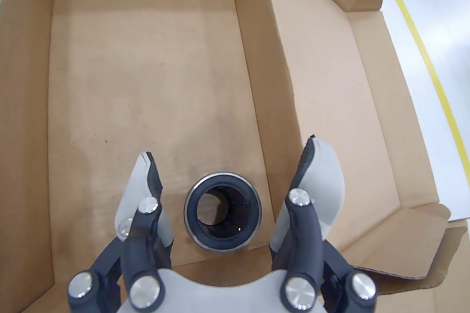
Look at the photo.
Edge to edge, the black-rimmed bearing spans 5.1 cm.
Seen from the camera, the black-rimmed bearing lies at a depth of 14.2 cm.
